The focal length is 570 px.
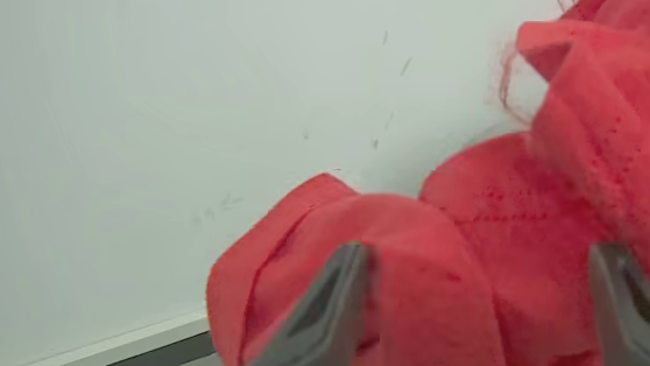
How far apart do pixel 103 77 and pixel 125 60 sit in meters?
0.02

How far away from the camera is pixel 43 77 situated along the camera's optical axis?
512mm

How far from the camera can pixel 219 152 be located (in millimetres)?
616

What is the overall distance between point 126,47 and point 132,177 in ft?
0.40

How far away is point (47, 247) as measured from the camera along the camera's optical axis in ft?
1.90

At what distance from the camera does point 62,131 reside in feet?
1.76

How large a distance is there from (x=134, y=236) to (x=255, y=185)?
127mm

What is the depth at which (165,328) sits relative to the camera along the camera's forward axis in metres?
0.67

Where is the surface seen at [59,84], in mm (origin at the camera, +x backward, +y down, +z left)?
(-521, -76, 205)

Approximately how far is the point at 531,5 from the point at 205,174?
45.0 centimetres

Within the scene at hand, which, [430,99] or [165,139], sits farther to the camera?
[430,99]

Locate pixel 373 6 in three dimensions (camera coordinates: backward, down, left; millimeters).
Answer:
(-619, -184, -52)

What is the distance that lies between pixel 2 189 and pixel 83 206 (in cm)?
6.3

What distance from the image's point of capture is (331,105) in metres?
0.65

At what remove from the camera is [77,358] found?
63.4 centimetres

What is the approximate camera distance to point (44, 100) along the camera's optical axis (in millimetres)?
521

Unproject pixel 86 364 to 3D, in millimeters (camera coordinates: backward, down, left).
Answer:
(-640, 189, 241)

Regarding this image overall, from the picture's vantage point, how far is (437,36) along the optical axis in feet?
2.21

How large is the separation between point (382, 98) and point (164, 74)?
23.9 cm
